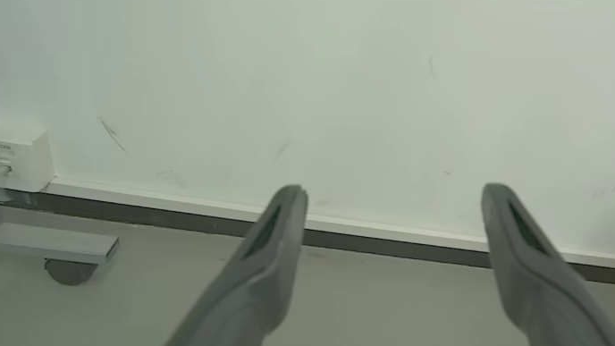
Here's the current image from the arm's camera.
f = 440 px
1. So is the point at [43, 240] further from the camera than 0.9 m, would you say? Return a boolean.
False
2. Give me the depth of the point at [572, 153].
0.651 m.
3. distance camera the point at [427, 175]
0.706 m.
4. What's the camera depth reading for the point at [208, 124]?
0.701 m.
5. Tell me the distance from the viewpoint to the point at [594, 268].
0.769 m.
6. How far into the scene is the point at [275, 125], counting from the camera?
0.688 m.
